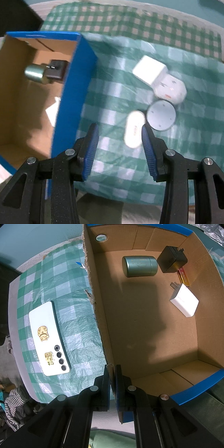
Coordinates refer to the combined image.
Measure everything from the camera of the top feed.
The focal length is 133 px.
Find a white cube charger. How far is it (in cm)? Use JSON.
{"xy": [149, 70], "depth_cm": 24.2}
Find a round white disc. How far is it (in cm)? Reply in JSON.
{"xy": [161, 115], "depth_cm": 24.1}
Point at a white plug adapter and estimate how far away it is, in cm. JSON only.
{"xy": [173, 89], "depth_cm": 25.1}
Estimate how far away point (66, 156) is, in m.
0.073
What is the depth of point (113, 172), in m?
0.262
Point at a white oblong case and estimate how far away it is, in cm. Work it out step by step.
Pixel: (134, 129)
Endpoints: (131, 148), (138, 110)
Span in the image = √((138 - 131)² + (148 - 110)²) = 39 px
Real span ≈ 7.5 cm
Depth = focal length × real span / span in the image = 133 × 7.5 / 39 = 25.6 cm
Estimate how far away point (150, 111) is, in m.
0.244
